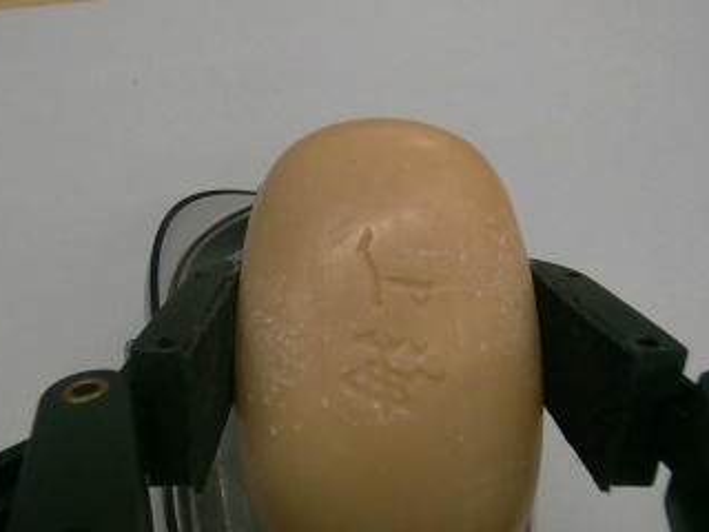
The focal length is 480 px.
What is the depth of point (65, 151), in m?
0.218
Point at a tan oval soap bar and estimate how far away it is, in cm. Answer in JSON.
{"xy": [391, 371], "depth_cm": 7.1}
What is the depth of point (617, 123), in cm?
24.9
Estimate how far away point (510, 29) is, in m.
0.287
